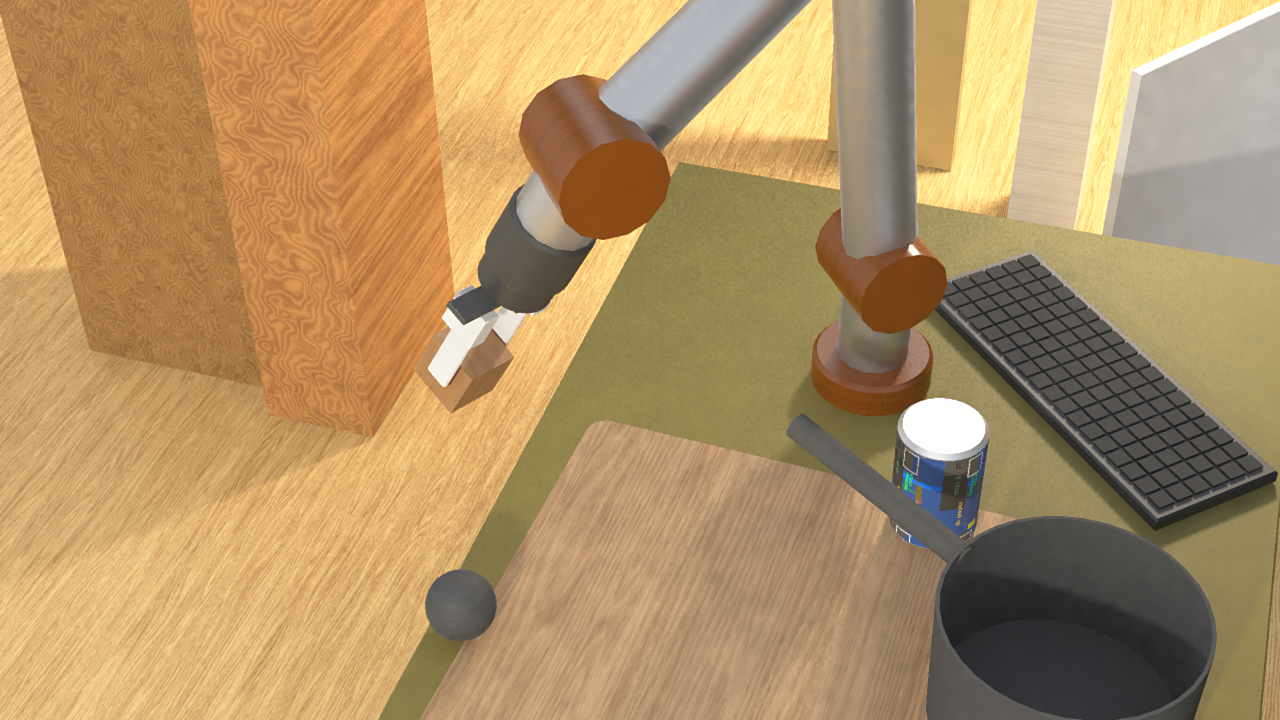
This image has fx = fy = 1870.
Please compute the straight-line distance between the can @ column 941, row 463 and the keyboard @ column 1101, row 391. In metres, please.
Approximately 0.27m.
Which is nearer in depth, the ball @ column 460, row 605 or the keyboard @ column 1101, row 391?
The ball.
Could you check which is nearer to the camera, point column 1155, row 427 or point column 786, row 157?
Point column 1155, row 427.
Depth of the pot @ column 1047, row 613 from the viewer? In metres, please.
Approximately 1.49m.
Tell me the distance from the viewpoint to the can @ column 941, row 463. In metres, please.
Approximately 1.49m.
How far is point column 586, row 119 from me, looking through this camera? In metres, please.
Approximately 1.31m.
